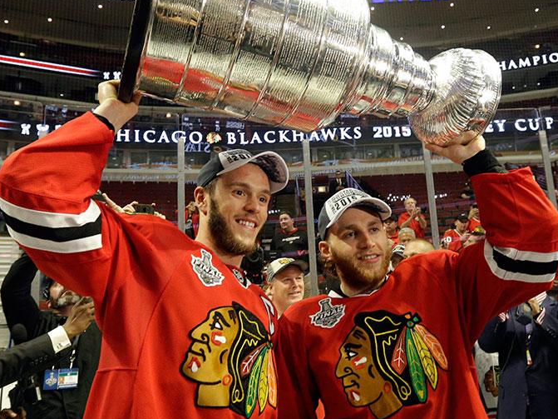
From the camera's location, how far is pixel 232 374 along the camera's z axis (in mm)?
1381

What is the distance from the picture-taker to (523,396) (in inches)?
121

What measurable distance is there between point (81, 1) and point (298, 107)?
1530 cm

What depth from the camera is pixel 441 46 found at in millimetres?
16206

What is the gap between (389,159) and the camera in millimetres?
5404

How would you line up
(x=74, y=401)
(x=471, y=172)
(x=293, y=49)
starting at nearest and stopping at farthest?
(x=293, y=49), (x=471, y=172), (x=74, y=401)

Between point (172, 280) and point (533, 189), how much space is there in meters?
1.02

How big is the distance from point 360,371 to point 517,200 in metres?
0.66

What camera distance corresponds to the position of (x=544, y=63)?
15.9 meters

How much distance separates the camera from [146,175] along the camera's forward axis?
492cm

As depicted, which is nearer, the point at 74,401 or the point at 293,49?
the point at 293,49

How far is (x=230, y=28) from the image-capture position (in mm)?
1141

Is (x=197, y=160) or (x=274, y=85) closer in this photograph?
(x=274, y=85)

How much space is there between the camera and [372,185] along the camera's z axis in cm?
455

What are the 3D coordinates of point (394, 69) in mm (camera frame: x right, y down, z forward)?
(273, -330, 1301)

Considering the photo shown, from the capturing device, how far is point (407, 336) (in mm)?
1668

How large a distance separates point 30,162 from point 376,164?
14.0 feet

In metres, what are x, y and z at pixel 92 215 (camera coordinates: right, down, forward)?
(-0.43, 0.01, 1.30)

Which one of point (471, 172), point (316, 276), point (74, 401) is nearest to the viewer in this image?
point (471, 172)

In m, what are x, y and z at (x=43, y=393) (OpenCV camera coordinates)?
(-1.14, 0.89, 2.74)

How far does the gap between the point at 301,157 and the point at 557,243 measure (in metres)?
3.67

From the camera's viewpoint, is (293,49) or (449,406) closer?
(293,49)

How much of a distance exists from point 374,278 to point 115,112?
3.28ft
